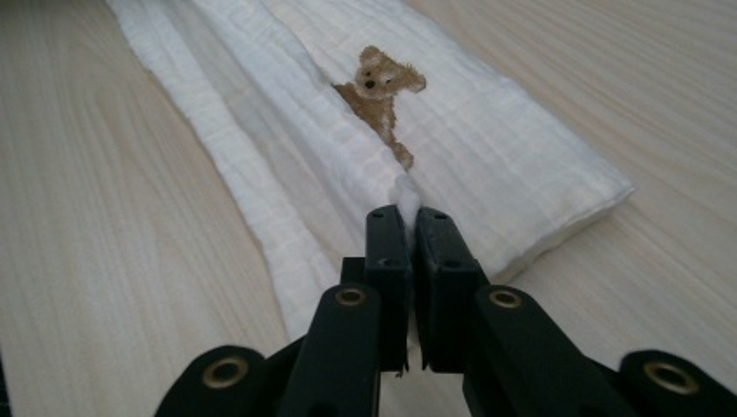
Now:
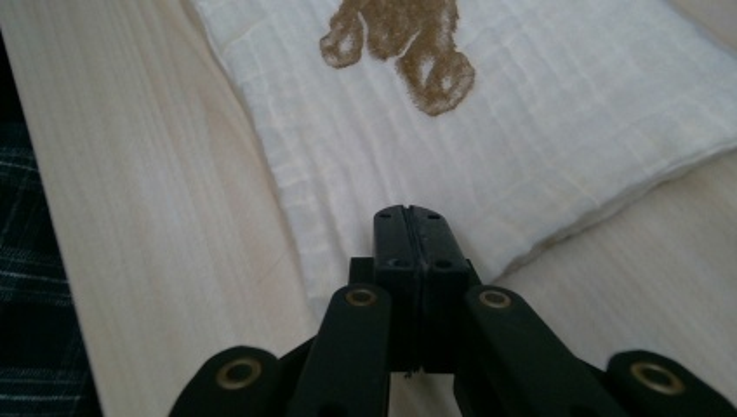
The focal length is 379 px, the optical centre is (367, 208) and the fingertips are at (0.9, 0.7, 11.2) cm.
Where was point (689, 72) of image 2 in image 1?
[572, 152]
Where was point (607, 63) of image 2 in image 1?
[515, 145]
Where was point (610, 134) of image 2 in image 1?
[525, 196]
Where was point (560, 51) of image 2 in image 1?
[478, 138]
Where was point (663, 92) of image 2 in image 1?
[557, 166]
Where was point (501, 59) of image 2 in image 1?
[433, 146]
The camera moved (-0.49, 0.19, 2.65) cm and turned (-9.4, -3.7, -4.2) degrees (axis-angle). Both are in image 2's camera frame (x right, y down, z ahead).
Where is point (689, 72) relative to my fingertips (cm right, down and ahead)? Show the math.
Match in image 1: (572, 152)
Lens distortion: small
Without the rotation = (572, 152) rotated by (9.4, 3.7, 4.2) degrees = (619, 100)
Shift in x = 619 − 689 = -70 px
Pixels from centre = 619 − 367 = 252 px
Depth = (focal length × move right − pixels from centre × move ahead) / shift = (379 × (-0.49) − 252 × 2.65) / (-70) = (-185.71 − 667.8) / (-70) = -853.51 / (-70) = 12.2 cm
Right of the camera = (x − centre x) × depth / focal length = (689 − 367) × 12.2 / 379 = 10.4 cm
Down from the camera = (y − centre y) × depth / focal length = (72 − 208) × 12.2 / 379 = -4.4 cm
Offset = (right, down, depth) − fingertips = (10.4, -4.4, 12.2) − (0.9, 0.7, 11.2) = (9.5, -5.1, 1.0) cm
Is that point where the fingertips would close? no
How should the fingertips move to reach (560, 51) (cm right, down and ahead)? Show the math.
Match in image 1: (478, 138)
Lens distortion: small
Without the rotation = (478, 138) rotated by (9.4, 3.7, 4.2) degrees = (518, 79)
Shift in x = 518 − 560 = -42 px
Pixels from centre = 518 − 367 = 151 px
Depth = (focal length × move right − pixels from centre × move ahead) / shift = (379 × (-0.49) − 151 × 2.65) / (-42) = (-185.71 − 400.15) / (-42) = -585.86 / (-42) = 13.9 cm
Right of the camera = (x − centre x) × depth / focal length = (560 − 367) × 13.9 / 379 = 7.1 cm
Down from the camera = (y − centre y) × depth / focal length = (51 − 208) × 13.9 / 379 = -5.8 cm
Offset = (right, down, depth) − fingertips = (7.1, -5.8, 13.9) − (0.9, 0.7, 11.2) = (6.2, -6.5, 2.7) cm
Is that point where the fingertips would close? no
